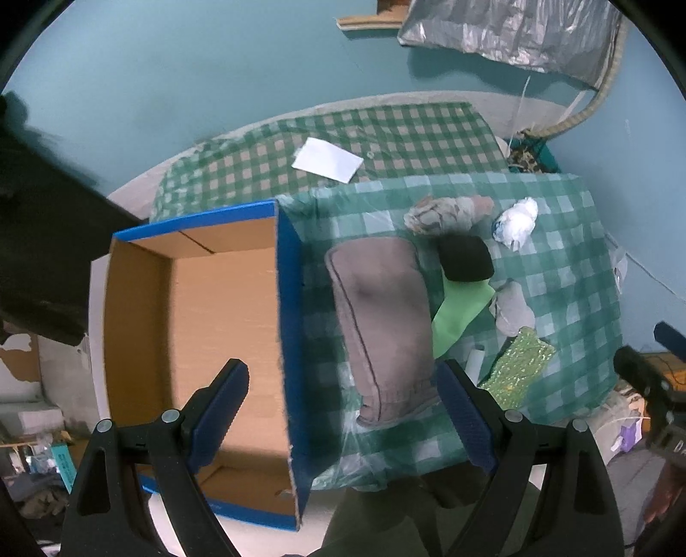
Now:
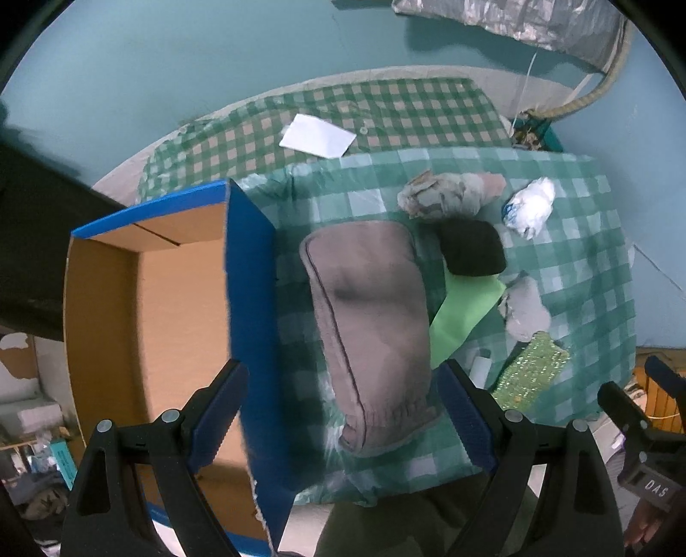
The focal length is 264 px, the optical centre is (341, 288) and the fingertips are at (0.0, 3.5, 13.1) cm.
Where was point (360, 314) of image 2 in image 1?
[375, 312]
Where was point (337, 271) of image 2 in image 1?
[355, 278]
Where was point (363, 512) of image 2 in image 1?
[369, 500]
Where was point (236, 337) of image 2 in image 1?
[282, 331]
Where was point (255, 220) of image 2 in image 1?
[291, 234]
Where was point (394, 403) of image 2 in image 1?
[404, 383]
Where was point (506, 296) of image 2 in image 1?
[495, 298]
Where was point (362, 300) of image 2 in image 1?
[377, 301]
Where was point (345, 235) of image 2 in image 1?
[362, 248]
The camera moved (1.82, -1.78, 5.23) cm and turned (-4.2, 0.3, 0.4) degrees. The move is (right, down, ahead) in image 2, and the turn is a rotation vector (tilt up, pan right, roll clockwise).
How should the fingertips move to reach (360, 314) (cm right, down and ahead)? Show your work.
Same point in image 1: (375, 312)
Lens distortion: small
Without the rotation = (375, 312) rotated by (4.2, -0.3, -0.4) degrees = (374, 292)
Parallax in y = 292 - 314 = -22 px
Pixels from centre = 292 - 288 = 4 px
Depth = (focal length × move down - pixels from centre × move ahead) / parallax = (264 × (-1.78) - 4 × 5.23) / (-22) = (-469.92 - 20.92) / (-22) = -490.84 / (-22) = 22.3 cm
Right of the camera = (x - centre x) × depth / focal length = (360 - 341) × 22.3 / 264 = 1.6 cm
Down from the camera = (y - centre y) × depth / focal length = (314 - 288) × 22.3 / 264 = 2.2 cm
From the fingertips = (right, down, depth) - fingertips = (1.6, 2.2, 22.3) - (0.0, 3.5, 13.1) = (1.6, -1.3, 9.2) cm
Between the fingers? no
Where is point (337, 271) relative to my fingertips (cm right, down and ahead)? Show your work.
Same point in image 1: (355, 278)
Lens distortion: small
Without the rotation = (355, 278) rotated by (4.2, -0.3, -0.4) degrees = (354, 258)
Parallax in x = 354 - 337 = 17 px
Pixels from centre = 354 - 341 = 13 px
Depth = (focal length × move right - pixels from centre × move ahead) / parallax = (264 × 1.82 - 13 × 5.23) / 17 = (480.48 - 67.99) / 17 = 412.49 / 17 = 24.3 cm
Right of the camera = (x - centre x) × depth / focal length = (337 - 341) × 24.3 / 264 = -0.4 cm
Down from the camera = (y - centre y) × depth / focal length = (271 - 288) × 24.3 / 264 = -1.6 cm
From the fingertips = (right, down, depth) - fingertips = (-0.4, -1.6, 24.3) - (0.0, 3.5, 13.1) = (-0.4, -5.1, 11.2) cm
Between the fingers? no
